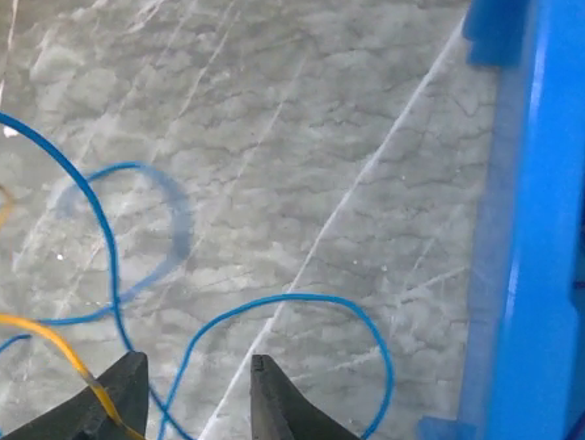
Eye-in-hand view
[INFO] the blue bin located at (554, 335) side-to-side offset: 6.0 centimetres to the right
